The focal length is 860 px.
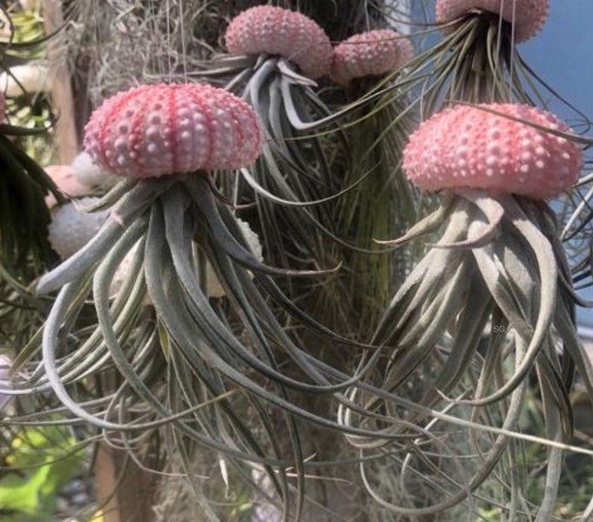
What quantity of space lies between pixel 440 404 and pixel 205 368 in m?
0.13

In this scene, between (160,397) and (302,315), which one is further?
(160,397)

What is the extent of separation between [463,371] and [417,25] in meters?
0.18

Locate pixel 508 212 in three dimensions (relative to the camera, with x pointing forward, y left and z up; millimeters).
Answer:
(267, -66, 15)

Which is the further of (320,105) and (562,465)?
(320,105)

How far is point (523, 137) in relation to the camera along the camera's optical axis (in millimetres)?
258

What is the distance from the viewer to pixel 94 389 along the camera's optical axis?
1.63ft

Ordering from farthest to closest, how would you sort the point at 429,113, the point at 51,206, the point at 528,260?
the point at 51,206 > the point at 429,113 > the point at 528,260

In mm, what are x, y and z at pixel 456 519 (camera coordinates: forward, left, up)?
(540, -101, -163)

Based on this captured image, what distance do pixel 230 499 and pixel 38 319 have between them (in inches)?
6.2

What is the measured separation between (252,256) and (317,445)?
0.22 m

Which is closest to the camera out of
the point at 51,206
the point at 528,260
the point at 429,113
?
the point at 528,260

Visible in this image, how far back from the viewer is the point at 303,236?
0.42 meters

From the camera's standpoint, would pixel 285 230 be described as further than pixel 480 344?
Yes

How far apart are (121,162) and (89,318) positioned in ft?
0.63

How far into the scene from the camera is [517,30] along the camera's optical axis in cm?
34

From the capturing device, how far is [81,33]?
598 mm

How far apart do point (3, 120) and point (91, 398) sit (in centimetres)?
16

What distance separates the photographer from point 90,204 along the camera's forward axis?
464 mm

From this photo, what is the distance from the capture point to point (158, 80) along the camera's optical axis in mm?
465

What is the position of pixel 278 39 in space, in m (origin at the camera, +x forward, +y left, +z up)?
(0.41, 0.01, 0.11)

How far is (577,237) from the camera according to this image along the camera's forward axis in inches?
14.2

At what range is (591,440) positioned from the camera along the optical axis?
1.14 feet
